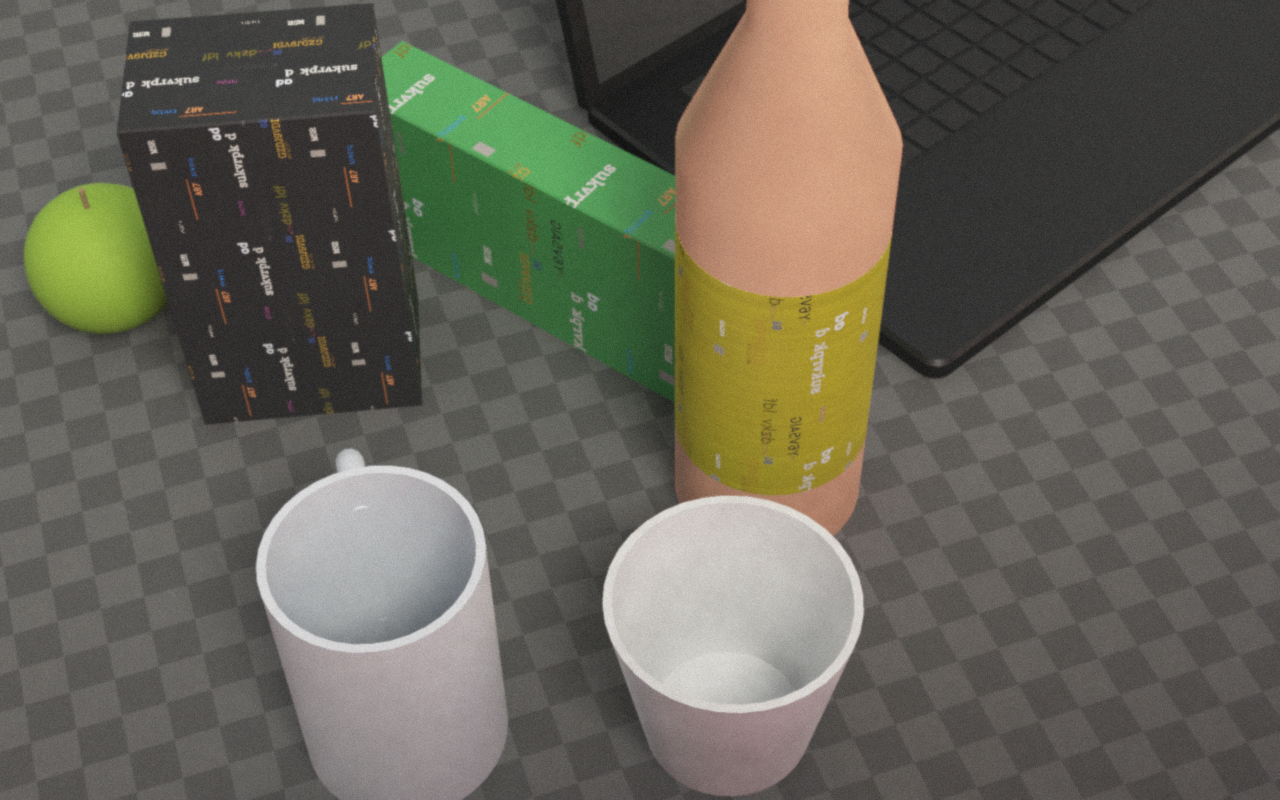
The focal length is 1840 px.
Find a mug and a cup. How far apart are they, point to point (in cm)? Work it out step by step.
Mug: pixel (378, 589), depth ~ 67.6 cm
Cup: pixel (731, 636), depth ~ 69.5 cm
Difference across the image ~ 13.2 cm
Depth difference = 69.5 - 67.6 = 1.9 cm
Straight-line distance = sqrt(difference across the image**2 + depth difference**2) = sqrt(13.2**2 + 1.9**2) = 13.3 cm
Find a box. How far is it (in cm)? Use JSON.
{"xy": [537, 215], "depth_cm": 76.0}
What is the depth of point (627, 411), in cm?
78.4
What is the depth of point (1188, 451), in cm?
76.6
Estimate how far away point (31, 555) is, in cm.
74.0
